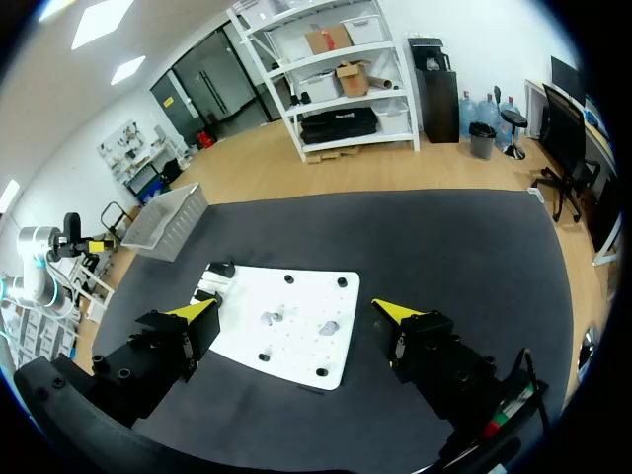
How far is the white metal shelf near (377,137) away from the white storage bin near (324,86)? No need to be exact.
67 centimetres
